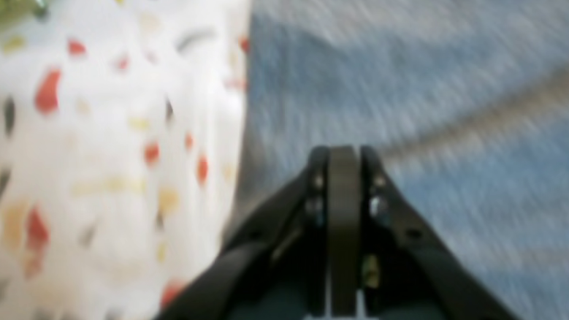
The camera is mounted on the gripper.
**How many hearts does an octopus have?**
Three

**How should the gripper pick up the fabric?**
Pinch it gently near an edge and lift slowly so it doesn't snag.

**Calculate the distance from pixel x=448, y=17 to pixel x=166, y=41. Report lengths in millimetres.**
119 mm.

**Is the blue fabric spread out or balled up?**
Spread out

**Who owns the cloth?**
Can't tell from the photo

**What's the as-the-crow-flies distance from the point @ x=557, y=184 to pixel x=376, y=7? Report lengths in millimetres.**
107 mm.

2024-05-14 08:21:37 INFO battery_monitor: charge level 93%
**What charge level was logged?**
93%

